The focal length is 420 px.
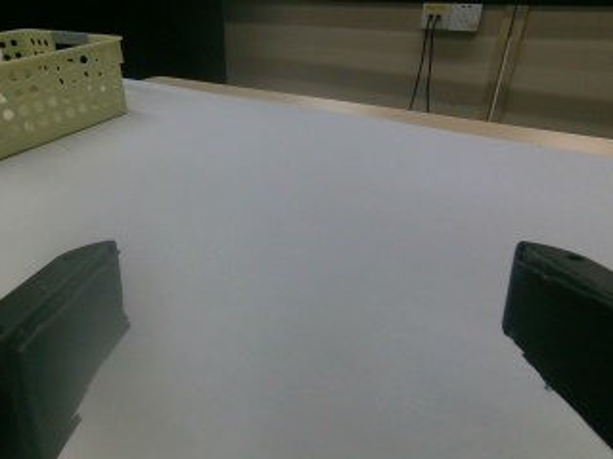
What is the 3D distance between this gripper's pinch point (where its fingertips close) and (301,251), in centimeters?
14.3

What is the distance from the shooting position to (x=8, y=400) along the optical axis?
0.176ft

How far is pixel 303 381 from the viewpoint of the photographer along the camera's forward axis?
0.179 m

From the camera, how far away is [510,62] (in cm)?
134.2

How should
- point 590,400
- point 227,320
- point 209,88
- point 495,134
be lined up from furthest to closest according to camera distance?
point 209,88
point 495,134
point 227,320
point 590,400

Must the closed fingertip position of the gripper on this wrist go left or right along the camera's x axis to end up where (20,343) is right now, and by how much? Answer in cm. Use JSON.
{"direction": "left", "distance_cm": 3.9}

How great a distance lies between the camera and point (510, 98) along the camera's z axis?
4.592 ft

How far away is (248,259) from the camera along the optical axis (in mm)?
249

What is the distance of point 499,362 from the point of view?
19.0cm

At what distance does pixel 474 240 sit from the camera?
10.49 inches

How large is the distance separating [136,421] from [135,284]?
0.286 feet

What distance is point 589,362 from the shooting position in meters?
0.079

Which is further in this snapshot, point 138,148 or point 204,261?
point 138,148

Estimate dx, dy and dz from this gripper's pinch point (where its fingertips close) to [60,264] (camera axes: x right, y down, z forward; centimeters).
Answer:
(-4.5, 0.0, -4.0)

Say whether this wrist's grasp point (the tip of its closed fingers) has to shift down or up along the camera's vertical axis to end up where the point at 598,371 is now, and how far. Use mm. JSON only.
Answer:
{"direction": "down", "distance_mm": 19}

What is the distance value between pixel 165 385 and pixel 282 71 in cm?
158.9

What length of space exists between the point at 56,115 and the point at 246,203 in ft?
0.808

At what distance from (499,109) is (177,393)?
4.925 feet

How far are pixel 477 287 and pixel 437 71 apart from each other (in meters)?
1.359

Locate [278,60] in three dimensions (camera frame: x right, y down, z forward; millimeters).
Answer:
(-109, -653, 1597)

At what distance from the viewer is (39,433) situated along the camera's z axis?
0.057 m

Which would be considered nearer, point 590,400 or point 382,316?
point 590,400

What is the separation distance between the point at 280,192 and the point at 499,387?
0.637 feet

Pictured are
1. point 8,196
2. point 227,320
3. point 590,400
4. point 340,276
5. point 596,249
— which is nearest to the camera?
point 590,400

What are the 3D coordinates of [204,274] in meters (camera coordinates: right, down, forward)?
(-0.059, 0.026, 0.236)

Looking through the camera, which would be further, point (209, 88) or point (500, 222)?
point (209, 88)

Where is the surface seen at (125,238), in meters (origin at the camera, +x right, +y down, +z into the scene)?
(-0.119, 0.006, 0.265)
